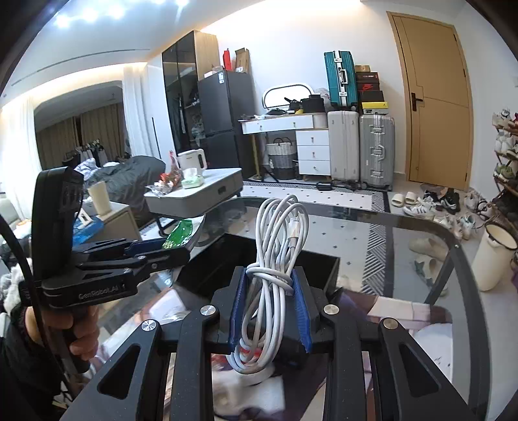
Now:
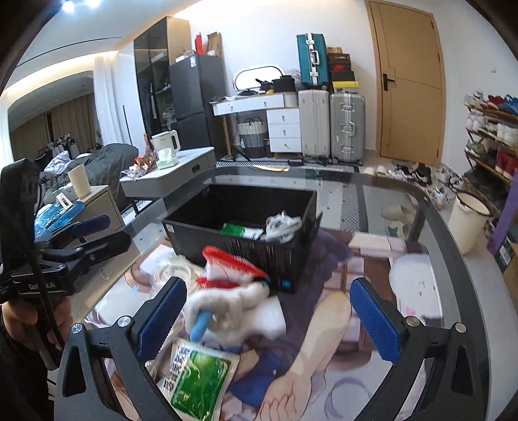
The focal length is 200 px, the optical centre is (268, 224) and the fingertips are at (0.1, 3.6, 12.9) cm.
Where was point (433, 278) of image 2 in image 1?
[451, 352]
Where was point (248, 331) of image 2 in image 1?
[247, 405]
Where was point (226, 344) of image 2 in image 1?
[225, 413]
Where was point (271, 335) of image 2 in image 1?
[269, 412]
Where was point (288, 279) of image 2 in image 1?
[296, 361]
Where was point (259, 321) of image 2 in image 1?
[259, 399]
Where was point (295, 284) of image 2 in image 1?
[303, 362]
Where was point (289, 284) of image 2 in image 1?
[297, 363]
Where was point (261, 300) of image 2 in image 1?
[264, 379]
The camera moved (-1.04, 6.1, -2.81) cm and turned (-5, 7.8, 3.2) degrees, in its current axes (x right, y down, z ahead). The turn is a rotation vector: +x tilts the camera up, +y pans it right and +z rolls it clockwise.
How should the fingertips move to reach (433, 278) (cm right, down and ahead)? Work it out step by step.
Match in image 1: (451, 352)
Lens distortion: too large to triangulate
Estimated depth ~ 19.6 cm
Right of the camera ~ 22.8 cm
Down from the camera ~ 7.4 cm
From the fingertips = (right, down, depth) - fingertips = (22.8, 7.4, 19.6) - (0.1, 3.6, 12.9) = (22.7, 3.8, 6.7) cm
Between the fingers? no
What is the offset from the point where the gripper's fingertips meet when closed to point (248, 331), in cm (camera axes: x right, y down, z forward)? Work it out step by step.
Match in image 1: (247, 405)
Lens distortion: too large to triangulate
Estimated depth ~ 16.3 cm
Right of the camera ~ -1.8 cm
Down from the camera ~ 9.8 cm
From the fingertips = (right, down, depth) - fingertips = (-1.8, 9.8, 16.3) - (0.1, 3.6, 12.9) = (-1.9, 6.2, 3.4) cm
Between the fingers? no
